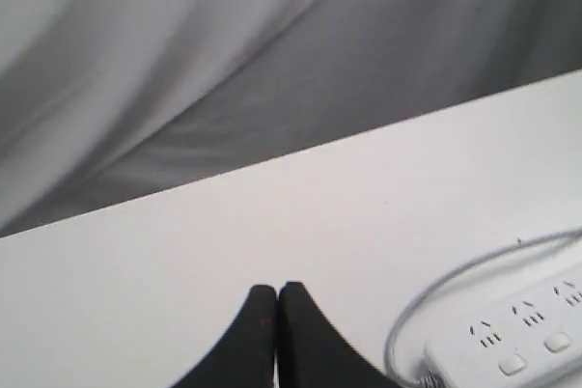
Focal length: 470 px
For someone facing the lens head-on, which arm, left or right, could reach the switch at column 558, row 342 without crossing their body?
left
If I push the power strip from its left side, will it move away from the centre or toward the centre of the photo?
away from the centre
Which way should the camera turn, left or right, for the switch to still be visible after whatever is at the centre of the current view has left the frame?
right
